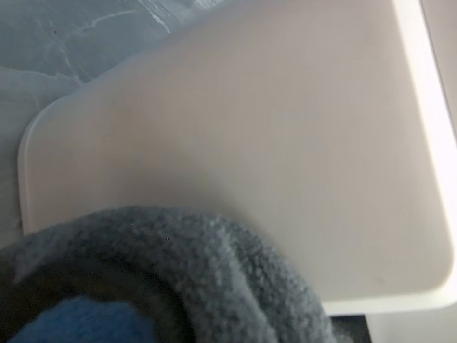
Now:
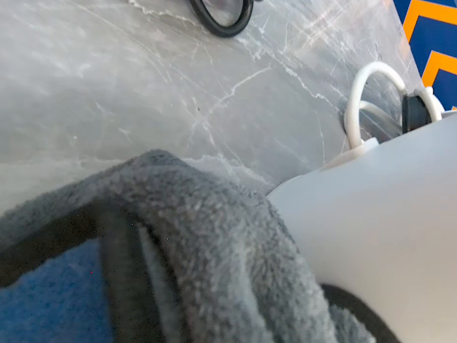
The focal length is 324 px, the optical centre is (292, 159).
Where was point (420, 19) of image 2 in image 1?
hidden
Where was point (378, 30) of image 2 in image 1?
hidden
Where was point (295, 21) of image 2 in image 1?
out of view
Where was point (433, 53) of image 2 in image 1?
hidden
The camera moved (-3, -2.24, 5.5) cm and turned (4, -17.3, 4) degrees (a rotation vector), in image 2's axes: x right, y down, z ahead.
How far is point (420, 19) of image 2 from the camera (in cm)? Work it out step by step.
In image 1: hidden, so can't triangulate
Depth by eye ~ 48.1 cm
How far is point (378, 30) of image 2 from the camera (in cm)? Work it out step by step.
In image 1: hidden, so can't triangulate
Depth by eye ~ 36.2 cm
